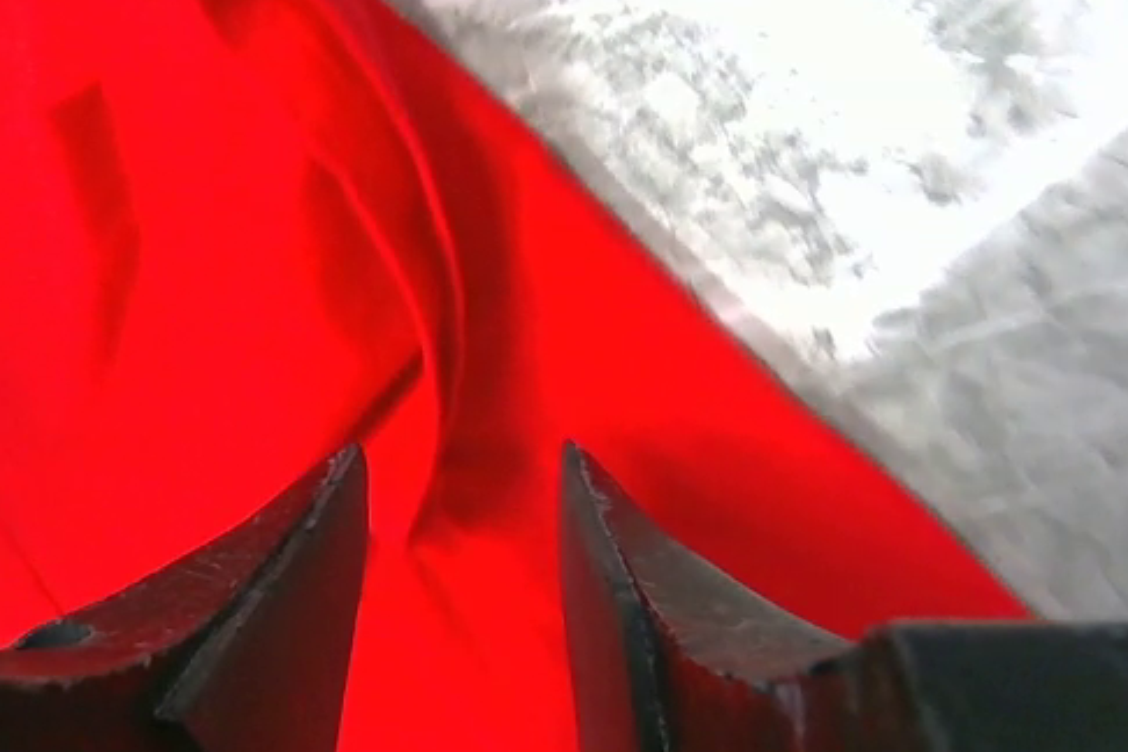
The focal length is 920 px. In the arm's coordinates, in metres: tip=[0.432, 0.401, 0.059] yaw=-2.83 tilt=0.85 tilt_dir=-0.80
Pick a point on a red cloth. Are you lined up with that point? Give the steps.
Red cloth: pixel (177, 226)
Where the gripper would land, going straight down: (538, 431)
Offset right in the picture ≈ -0.089 m
Offset up in the picture ≈ 0.039 m
Picture right, in the arm's axes = (cos(yaw), sin(yaw)) = (cos(-2.83), sin(-2.83)) = (-0.952, -0.307)
Picture up, in the arm's axes = (-sin(yaw), cos(yaw)) = (0.307, -0.952)
Move = offset right × picture right + offset up × picture up = -0.089 × (-0.952, -0.307) + 0.039 × (0.307, -0.952) = (0.097, -0.010) m
New position = tip + move = (0.432, 0.401) + (0.097, -0.010) = (0.529, 0.391) m
Length of the move = √(0.097² + (-0.010)²) = 0.098 m
Lined up (within 0.02 m)? 0.098 ≥ 0.02, so no
